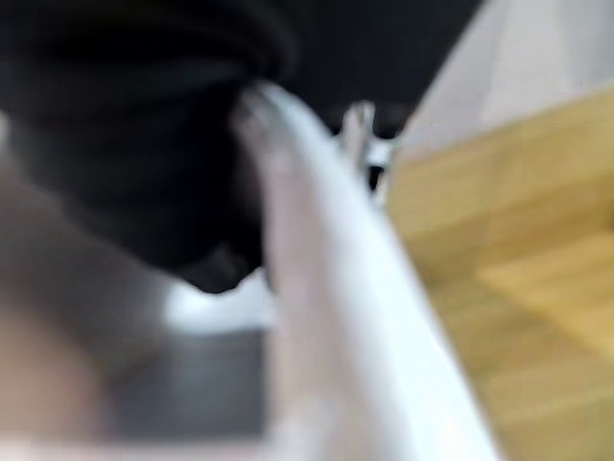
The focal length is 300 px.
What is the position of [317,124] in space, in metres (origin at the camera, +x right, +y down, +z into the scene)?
(0.006, -0.029, 0.072)

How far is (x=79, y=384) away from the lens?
0.215m

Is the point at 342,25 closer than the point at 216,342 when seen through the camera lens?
Yes

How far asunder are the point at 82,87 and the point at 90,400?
0.236m

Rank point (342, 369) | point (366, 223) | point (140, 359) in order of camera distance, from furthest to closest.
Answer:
point (140, 359), point (342, 369), point (366, 223)

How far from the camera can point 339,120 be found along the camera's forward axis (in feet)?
0.260

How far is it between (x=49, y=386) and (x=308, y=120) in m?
0.257

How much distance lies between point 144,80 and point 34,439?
24.8cm

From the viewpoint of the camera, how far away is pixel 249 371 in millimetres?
209

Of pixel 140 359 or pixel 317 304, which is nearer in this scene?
pixel 317 304

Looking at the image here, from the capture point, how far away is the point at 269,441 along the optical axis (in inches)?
4.47

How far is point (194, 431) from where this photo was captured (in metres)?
0.170

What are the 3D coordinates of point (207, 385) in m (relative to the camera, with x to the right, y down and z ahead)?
(-0.058, 0.095, 0.205)

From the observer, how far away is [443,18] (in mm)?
62

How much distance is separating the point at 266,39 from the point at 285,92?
13 mm

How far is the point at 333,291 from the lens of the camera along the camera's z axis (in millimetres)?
40

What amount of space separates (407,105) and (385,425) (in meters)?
0.075

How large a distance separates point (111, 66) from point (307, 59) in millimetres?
36

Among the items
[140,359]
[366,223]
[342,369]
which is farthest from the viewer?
[140,359]

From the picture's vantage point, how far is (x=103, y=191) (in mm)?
60

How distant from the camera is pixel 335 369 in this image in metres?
0.064

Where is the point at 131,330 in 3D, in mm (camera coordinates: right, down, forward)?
(-130, 69, 245)
